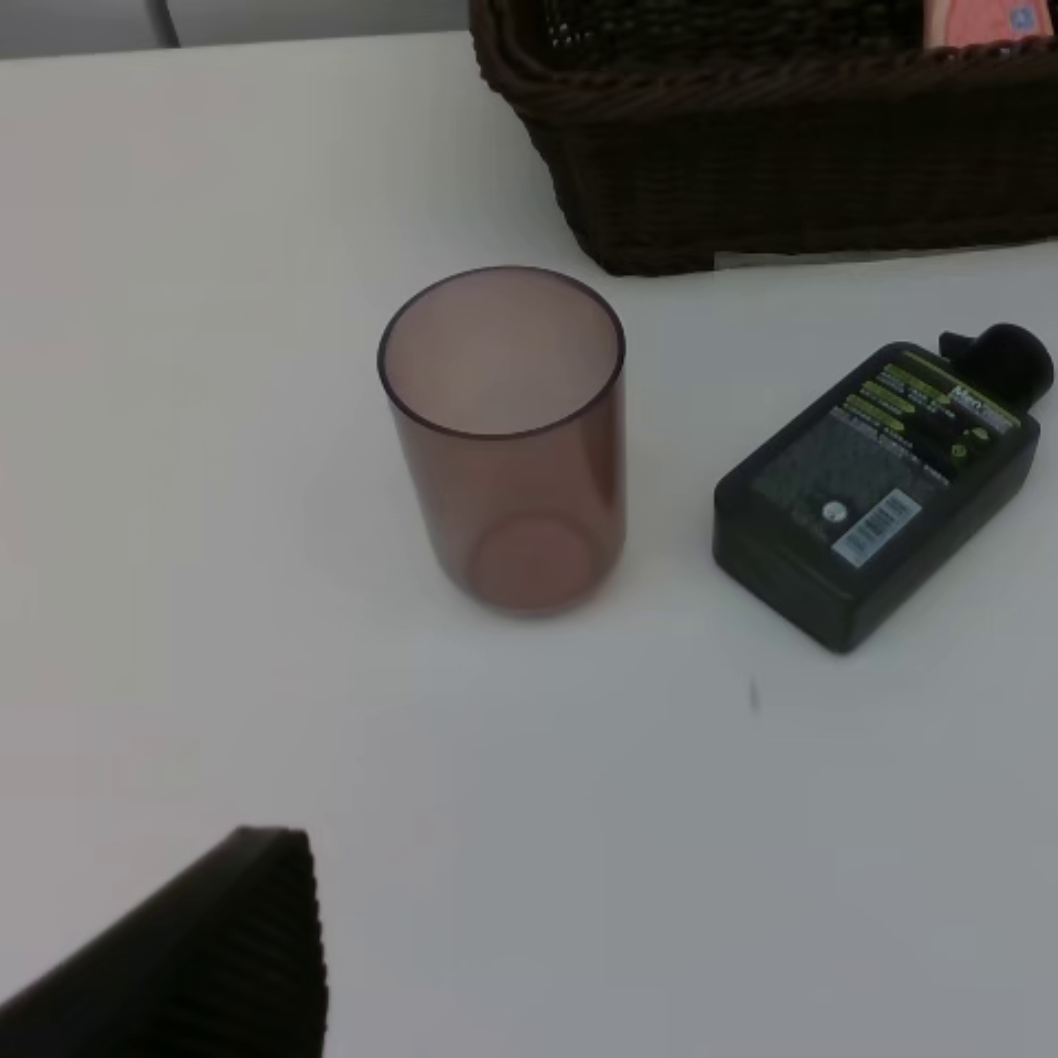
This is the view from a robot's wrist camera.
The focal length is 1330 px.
How much does the mauve cup measure along its longest side? I need it in inches.
It's 4.3 in long.
Before I do anything, I need to know how wide the mauve cup is. I need it in inches.
Around 2.6 in, I'd say.
How wide must the gripper open to fit around the flat dark-green bottle? I need it in inches.
Best guess: 2.7 in.
Between the mauve cup near (505, 437) and the flat dark-green bottle near (882, 486), how far is it? I need it in inches.
Close to 5.3 in.
I'd like the distance from the camera to the dark-brown basket. I need it in inches.
Estimated at 19.6 in.
